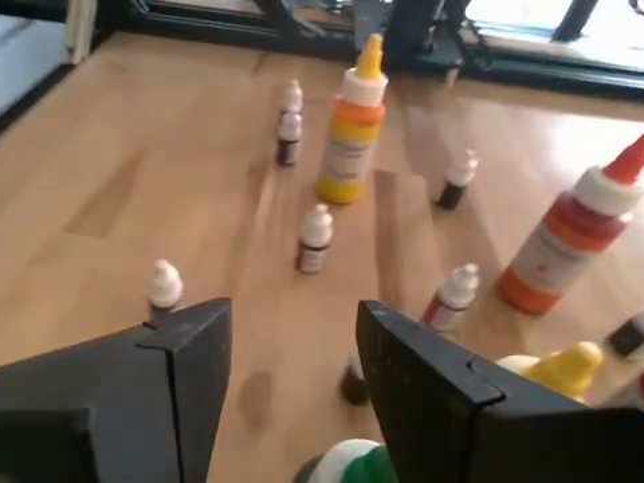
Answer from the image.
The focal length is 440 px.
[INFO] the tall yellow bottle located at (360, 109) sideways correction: right by 56 millimeters
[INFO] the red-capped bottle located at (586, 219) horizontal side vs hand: right
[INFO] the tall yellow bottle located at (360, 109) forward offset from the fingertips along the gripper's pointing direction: 203 millimeters
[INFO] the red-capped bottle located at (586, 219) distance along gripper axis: 120 millimeters
